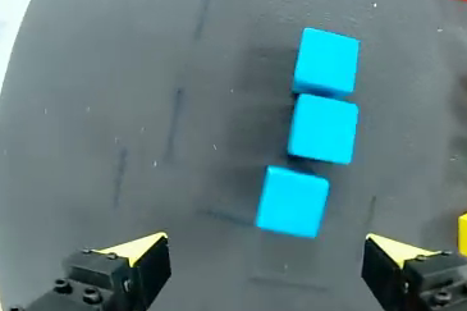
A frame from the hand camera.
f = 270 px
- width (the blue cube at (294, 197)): 0.031 metres.
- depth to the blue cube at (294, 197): 0.127 metres.
